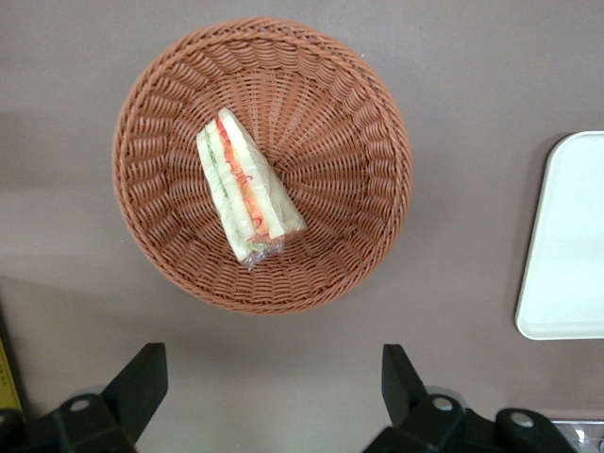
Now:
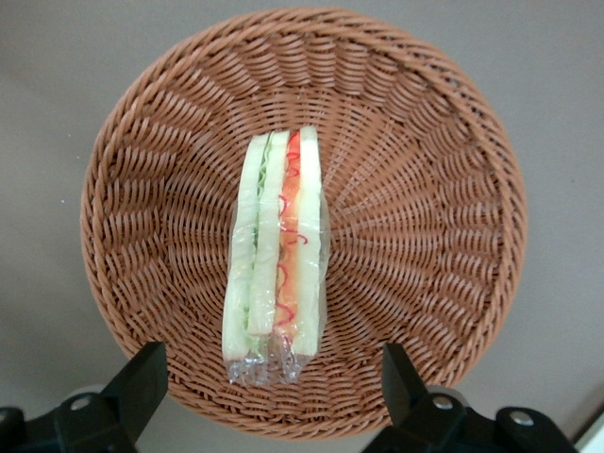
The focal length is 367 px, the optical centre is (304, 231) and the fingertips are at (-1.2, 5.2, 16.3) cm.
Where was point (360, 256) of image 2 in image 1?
[310, 180]
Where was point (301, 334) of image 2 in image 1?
[270, 226]
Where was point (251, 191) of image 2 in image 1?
[210, 168]
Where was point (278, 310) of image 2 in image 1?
[253, 222]
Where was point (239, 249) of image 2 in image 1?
[219, 203]
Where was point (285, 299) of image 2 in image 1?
[254, 214]
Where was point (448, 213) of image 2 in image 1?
[363, 135]
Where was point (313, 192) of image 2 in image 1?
[243, 148]
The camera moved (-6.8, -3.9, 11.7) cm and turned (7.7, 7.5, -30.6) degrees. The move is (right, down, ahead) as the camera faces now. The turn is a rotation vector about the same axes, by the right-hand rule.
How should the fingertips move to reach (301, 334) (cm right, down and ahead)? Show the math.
Match in image 1: (270, 226)
Lens distortion: small
With the camera's turn undone = (270, 226) rotated by (-7.7, -7.5, 30.6) degrees = (217, 244)
Parallax in y = 244 - 334 = -90 px
Pixels from centre = 244 - 231 = 13 px
Depth = (focal length × move down - pixels from centre × move ahead) / parallax = (367 × (-3.9) - 13 × 11.7) / (-90) = (-1431.3 - 152.1) / (-90) = -1583.4 / (-90) = 17.6 cm
Right of the camera = (x - centre x) × depth / focal length = (301 - 304) × 17.6 / 367 = -0.1 cm
Down from the camera = (y - centre y) × depth / focal length = (334 - 231) × 17.6 / 367 = 4.9 cm
From the fingertips = (right, down, depth) - fingertips = (-0.1, 4.9, 17.6) - (-1.2, 5.2, 16.3) = (1.1, -0.3, 1.3) cm
Between the fingers? maybe
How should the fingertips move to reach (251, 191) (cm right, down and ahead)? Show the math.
Match in image 1: (210, 168)
Lens distortion: small
With the camera's turn undone = (210, 168) rotated by (-7.7, -7.5, 30.6) degrees = (196, 162)
Parallax in x = 196 - 251 = -55 px
Pixels from centre = 196 - 304 = -108 px
Depth = (focal length × move right - pixels from centre × move ahead) / parallax = (367 × (-6.8) - (-108) × 11.7) / (-55) = (-2495.6 - (-1263.6)) / (-55) = -1232 / (-55) = 22.4 cm
Right of the camera = (x - centre x) × depth / focal length = (251 - 304) × 22.4 / 367 = -3.2 cm
Down from the camera = (y - centre y) × depth / focal length = (191 - 231) × 22.4 / 367 = -2.4 cm
From the fingertips = (right, down, depth) - fingertips = (-3.2, -2.4, 22.4) - (-1.2, 5.2, 16.3) = (-2.0, -7.6, 6.1) cm
Between the fingers? no
